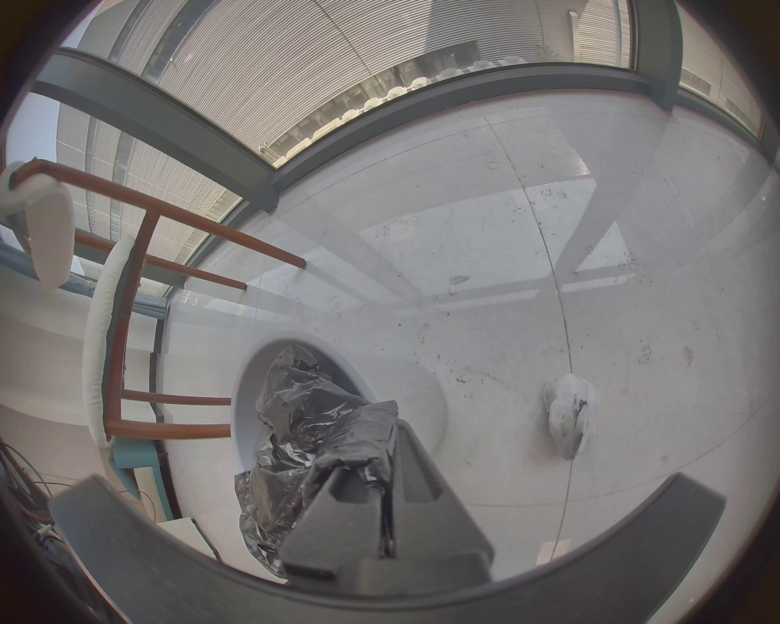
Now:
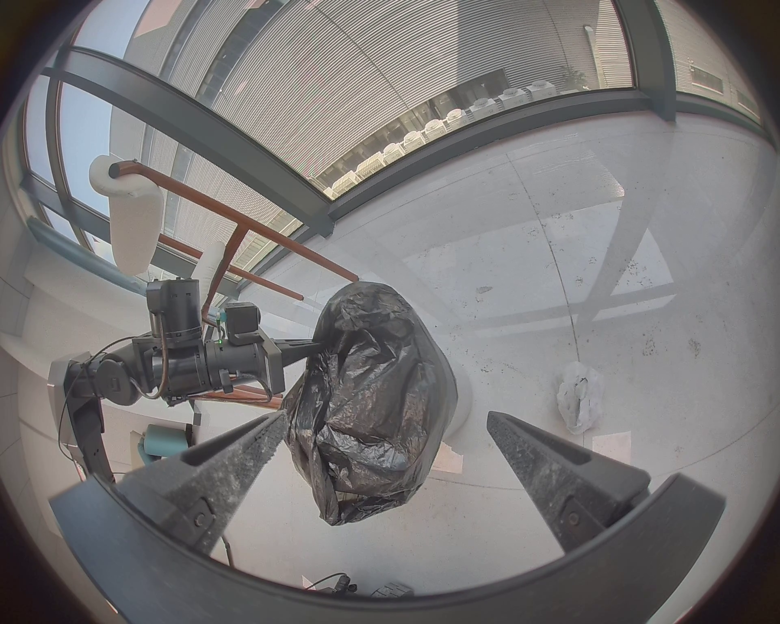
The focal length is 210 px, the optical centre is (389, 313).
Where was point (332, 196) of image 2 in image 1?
[276, 164]
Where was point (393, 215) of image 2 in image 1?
[347, 184]
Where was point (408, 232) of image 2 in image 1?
[364, 205]
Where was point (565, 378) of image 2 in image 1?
[558, 395]
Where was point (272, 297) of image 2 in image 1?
[214, 286]
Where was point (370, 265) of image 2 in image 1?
[321, 242]
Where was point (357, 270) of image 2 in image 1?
[305, 249]
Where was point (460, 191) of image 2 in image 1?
[428, 156]
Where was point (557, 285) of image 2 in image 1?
[548, 277]
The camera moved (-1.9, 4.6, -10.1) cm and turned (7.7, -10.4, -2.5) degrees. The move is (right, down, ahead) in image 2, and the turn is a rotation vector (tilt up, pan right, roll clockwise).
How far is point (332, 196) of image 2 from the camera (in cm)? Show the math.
Same point in image 1: (276, 164)
Lens distortion: too large to triangulate
Estimated depth ≈ 94.7 cm
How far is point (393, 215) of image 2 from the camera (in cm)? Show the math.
Same point in image 1: (347, 184)
Lens distortion: too large to triangulate
Estimated depth ≈ 73.0 cm
